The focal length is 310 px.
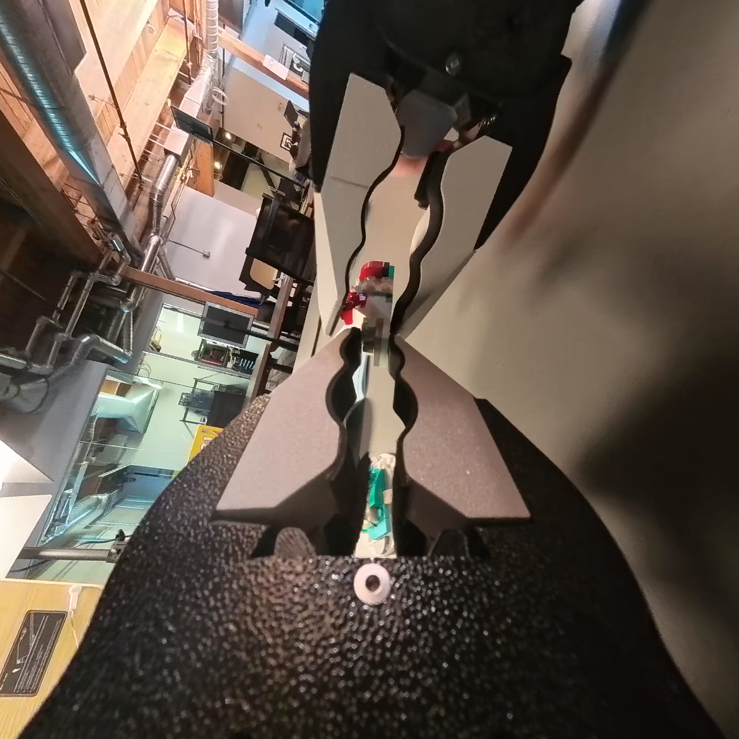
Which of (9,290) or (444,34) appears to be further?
(9,290)

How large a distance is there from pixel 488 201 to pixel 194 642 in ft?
0.53

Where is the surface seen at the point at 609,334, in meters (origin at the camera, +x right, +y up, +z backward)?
(0.086, 0.012, -0.111)

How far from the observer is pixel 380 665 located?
0.137ft

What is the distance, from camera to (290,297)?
245.2 centimetres

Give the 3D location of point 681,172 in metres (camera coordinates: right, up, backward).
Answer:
(0.105, 0.066, -0.104)

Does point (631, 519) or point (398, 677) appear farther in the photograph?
point (631, 519)

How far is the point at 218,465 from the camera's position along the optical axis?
7.4cm

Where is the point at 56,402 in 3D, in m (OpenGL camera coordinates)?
(-3.926, -0.407, -3.882)

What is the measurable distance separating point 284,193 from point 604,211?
532.7cm

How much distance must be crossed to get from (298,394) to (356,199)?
0.09 meters

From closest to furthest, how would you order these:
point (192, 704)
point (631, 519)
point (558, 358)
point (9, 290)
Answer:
point (192, 704) → point (631, 519) → point (558, 358) → point (9, 290)

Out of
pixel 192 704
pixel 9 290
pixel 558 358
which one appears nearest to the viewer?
pixel 192 704

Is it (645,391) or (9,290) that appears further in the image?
(9,290)

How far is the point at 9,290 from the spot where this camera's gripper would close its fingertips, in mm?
5142

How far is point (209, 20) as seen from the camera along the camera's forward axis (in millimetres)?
4896

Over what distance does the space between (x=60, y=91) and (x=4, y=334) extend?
8.683ft

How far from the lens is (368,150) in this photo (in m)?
0.12

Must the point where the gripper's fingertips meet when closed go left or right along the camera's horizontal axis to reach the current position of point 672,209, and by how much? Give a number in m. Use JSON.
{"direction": "right", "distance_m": 0.101}

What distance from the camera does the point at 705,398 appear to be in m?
0.08

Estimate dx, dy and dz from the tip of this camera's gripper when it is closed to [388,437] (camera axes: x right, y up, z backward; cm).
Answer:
(1.4, -6.6, -8.0)

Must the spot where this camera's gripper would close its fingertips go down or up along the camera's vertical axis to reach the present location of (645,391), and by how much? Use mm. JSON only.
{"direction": "down", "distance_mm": 22}

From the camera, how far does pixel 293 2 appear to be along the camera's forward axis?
15.849ft

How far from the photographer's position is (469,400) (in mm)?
94

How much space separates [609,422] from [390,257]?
26.9 cm

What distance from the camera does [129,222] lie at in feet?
13.44

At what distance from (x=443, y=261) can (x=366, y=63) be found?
77mm
